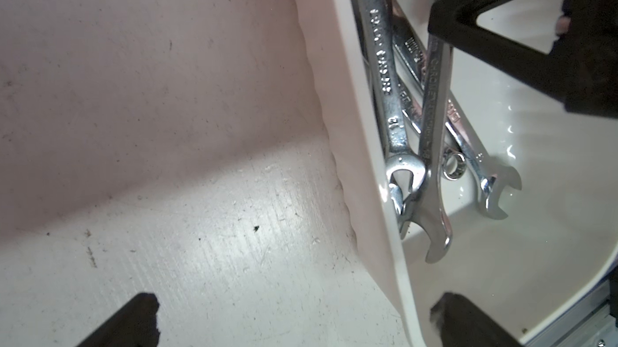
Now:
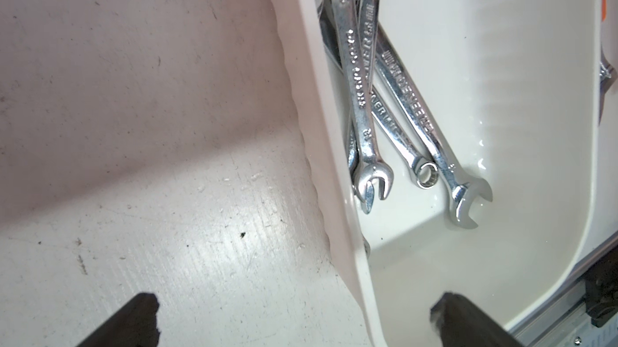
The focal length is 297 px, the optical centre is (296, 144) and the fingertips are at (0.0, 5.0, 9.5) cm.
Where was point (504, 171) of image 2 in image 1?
[535, 158]
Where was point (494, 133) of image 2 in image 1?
[525, 119]
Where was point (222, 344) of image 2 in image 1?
[235, 341]
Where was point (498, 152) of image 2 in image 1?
[529, 139]
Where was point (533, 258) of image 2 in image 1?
[567, 251]
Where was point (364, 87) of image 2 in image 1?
[390, 71]
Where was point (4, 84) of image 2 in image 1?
[11, 68]
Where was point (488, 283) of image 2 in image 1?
[520, 277]
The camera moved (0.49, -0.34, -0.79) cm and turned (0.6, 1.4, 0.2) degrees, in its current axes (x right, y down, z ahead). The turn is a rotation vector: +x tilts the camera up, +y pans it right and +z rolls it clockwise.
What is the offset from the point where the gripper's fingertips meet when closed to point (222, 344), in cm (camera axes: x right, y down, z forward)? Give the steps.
In image 1: (235, 341)
Lens distortion: small
Without the rotation = (235, 341) rotated by (-0.6, -1.4, -0.2) degrees = (228, 347)
Shift in x = 228 - 222 = 6 px, too small to triangulate
Estimated depth ~ 17.5 cm
Right of the camera ~ -4.4 cm
Down from the camera ~ 11.1 cm
From the fingertips = (right, down, depth) - fingertips = (-4.4, 11.1, 17.5) - (0.0, 5.0, 9.5) = (-4.4, 6.1, 8.0) cm
If I closed now, would that point be between the fingertips? no
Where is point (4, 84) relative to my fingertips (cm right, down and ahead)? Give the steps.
In image 1: (11, 68)
Lens distortion: small
Without the rotation = (11, 68) rotated by (-0.6, -1.4, -0.2) degrees = (-3, 71)
Shift in y = 71 - 84 = -13 px
Pixels from centre = 71 - 144 = -73 px
Depth = (focal length * move down - pixels from centre * move ahead) / shift = (297 * (-0.34) - (-73) * (-0.79)) / (-13) = (-100.98 - 57.67) / (-13) = -158.65 / (-13) = 12.2 cm
Right of the camera ~ -12.1 cm
Down from the camera ~ -2.3 cm
From the fingertips = (right, down, depth) - fingertips = (-12.1, -2.3, 12.2) - (0.0, 5.0, 9.5) = (-12.1, -7.3, 2.7) cm
If I closed now, would that point be between the fingertips? no
